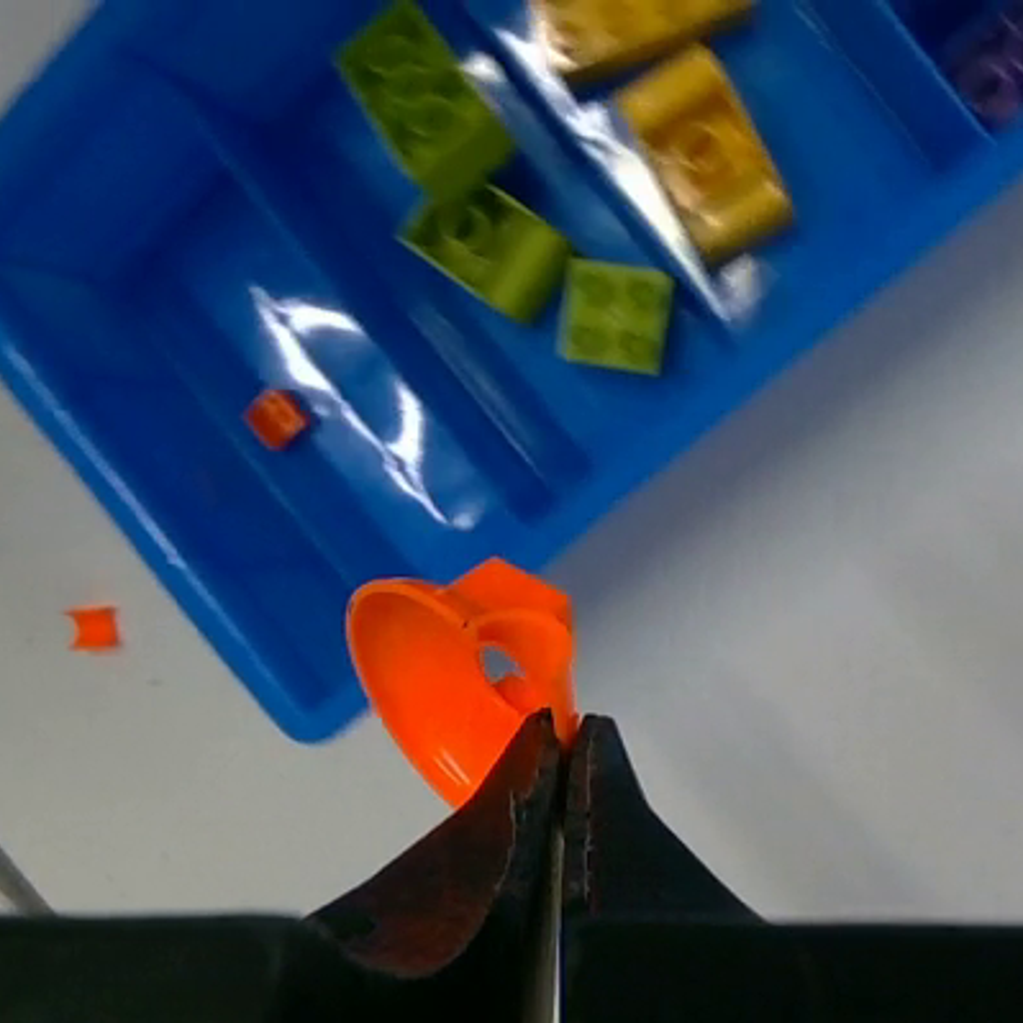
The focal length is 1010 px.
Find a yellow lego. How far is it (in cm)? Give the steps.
Position in the image: (703, 147)
Edge pixels: (659, 67), (757, 241)
Size in the image = √((757 − 659)² + (241 − 67)²) = 200 px
Physical size ≈ 6.1 cm
Depth = focal length × physical size / size in the image = 1010 × 6.1 / 200 = 30.8 cm
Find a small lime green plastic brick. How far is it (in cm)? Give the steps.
Position in the image: (437, 121)
Edge pixels: (380, 132), (462, 75)
Size in the image = √((462 − 380)² + (132 − 75)²) = 100 px
Physical size ≈ 3.1 cm
Depth = focal length × physical size / size in the image = 1010 × 3.1 / 100 = 31.3 cm
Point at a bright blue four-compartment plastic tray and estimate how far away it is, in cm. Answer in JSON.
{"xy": [162, 244], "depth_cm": 36.5}
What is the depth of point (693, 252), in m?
0.33
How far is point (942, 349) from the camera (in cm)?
32.9
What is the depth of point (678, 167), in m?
0.31
